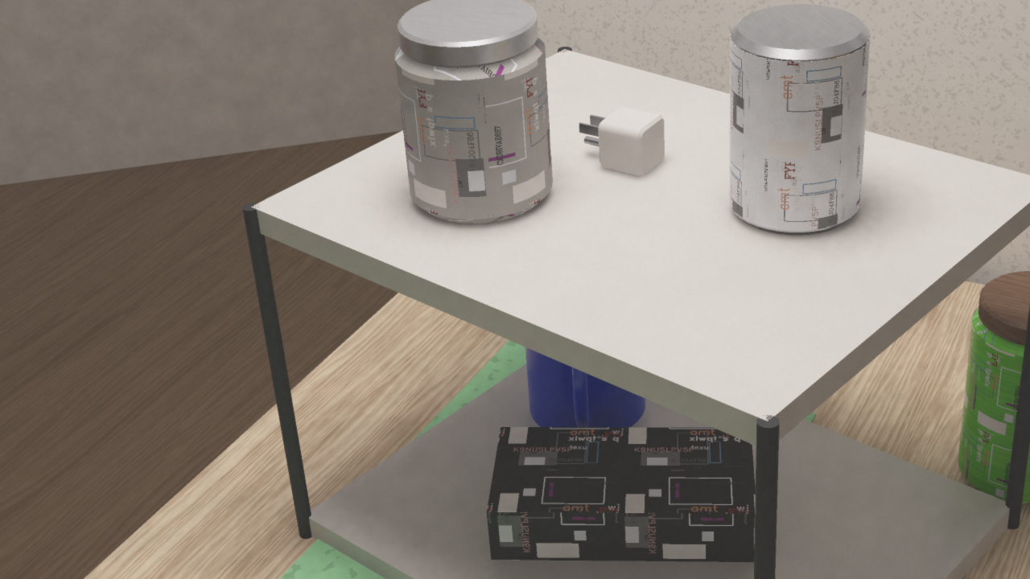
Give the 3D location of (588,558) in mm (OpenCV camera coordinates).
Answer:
(47, 172, 995)

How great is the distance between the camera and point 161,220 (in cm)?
337.2

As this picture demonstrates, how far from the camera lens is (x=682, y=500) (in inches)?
38.55

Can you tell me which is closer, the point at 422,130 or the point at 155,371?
the point at 422,130

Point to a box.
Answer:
(622, 494)

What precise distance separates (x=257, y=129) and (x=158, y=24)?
0.336 m

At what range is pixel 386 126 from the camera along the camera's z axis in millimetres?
3678

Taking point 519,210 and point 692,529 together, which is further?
point 692,529

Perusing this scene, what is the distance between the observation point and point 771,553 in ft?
2.460

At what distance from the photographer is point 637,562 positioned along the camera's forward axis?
99.3 centimetres

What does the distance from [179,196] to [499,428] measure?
97.30 inches

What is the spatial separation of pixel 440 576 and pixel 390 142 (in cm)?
28.0

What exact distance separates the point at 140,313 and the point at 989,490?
2257 mm

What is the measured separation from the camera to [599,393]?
1.090m

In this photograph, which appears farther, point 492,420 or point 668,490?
point 492,420

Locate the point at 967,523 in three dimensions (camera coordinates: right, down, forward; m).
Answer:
(0.292, 0.151, 1.004)

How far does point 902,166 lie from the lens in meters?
0.926

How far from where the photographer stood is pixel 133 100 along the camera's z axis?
3534 millimetres

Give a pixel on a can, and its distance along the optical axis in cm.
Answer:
[797,117], 82.2 cm
